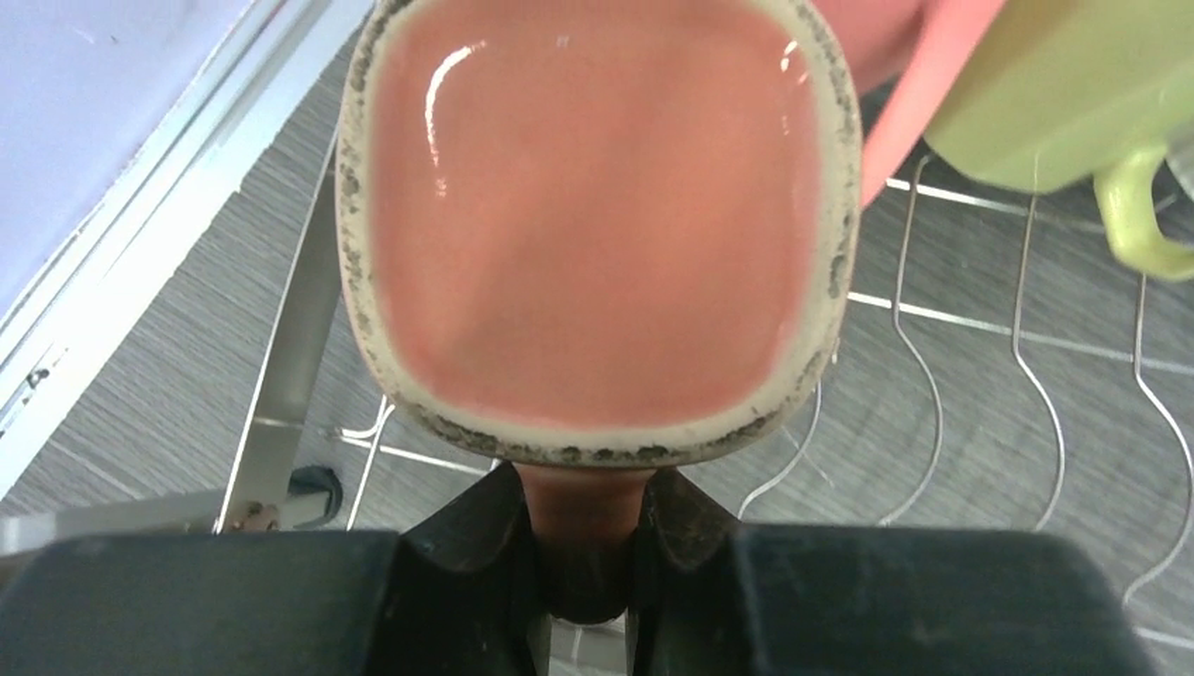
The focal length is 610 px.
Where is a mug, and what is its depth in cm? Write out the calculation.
Position in the image: (599, 148)
Edge pixels: (338, 235), (856, 235)
Size in pixels = 856 - 338 = 518 px
Real size ~ 5.6 cm
Distance from the camera = focal length * real size / size in pixels = 610 * 5.6 / 518 = 6.6 cm
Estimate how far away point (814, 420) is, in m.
0.233
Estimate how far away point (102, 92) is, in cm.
26.7
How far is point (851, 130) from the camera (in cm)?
6.5
